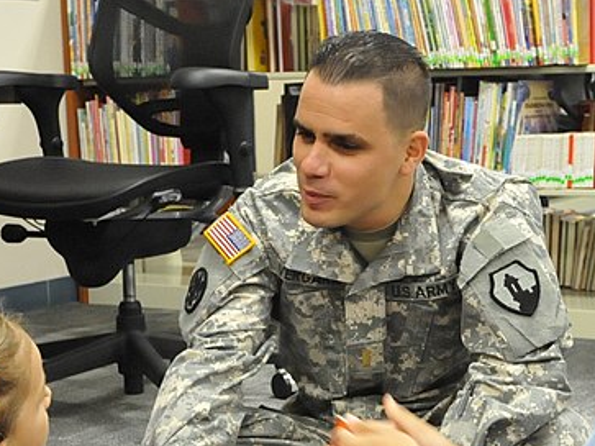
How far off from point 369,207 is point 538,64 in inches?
81.2

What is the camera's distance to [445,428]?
1.86 meters

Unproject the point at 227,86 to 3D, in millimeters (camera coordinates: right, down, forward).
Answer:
(-163, -316, 3132)

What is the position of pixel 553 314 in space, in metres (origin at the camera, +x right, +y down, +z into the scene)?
(0.37, 0.13, 1.92)

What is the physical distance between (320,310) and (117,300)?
273 centimetres

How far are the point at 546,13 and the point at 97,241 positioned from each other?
5.01 ft

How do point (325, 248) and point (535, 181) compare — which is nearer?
point (325, 248)

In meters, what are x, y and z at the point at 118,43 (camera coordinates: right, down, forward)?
(-0.46, -0.46, 3.51)

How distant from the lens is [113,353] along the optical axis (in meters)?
3.31

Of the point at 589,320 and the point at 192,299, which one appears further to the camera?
the point at 589,320

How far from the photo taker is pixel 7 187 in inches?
119

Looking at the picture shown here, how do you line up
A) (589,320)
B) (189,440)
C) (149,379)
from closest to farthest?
1. (189,440)
2. (149,379)
3. (589,320)

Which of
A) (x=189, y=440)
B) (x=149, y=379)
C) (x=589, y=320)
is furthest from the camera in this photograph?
(x=589, y=320)

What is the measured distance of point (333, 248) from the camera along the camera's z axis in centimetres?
201

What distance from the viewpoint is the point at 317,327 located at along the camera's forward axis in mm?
2055

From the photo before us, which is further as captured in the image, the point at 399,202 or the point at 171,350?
the point at 171,350

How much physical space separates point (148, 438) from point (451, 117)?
7.71 feet

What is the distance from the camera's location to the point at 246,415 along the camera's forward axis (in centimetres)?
206

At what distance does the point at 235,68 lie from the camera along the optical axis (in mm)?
3332

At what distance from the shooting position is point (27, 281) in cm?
467

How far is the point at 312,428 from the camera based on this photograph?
2073mm

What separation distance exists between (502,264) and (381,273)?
19 centimetres

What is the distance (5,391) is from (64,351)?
2019 mm
